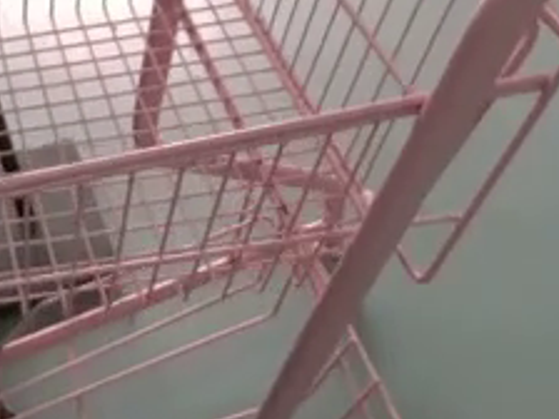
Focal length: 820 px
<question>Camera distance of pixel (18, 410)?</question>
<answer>Roughly 1.030 metres.</answer>
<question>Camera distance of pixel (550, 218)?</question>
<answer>Roughly 1.357 metres.</answer>
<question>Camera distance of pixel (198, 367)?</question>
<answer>Roughly 1.119 metres.</answer>
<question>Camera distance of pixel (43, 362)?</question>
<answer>Roughly 1.071 metres.</answer>
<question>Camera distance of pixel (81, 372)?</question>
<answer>Roughly 1.089 metres.</answer>
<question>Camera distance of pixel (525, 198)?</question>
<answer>Roughly 1.374 metres.</answer>
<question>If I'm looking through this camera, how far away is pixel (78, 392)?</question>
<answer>Close to 1.044 metres.</answer>
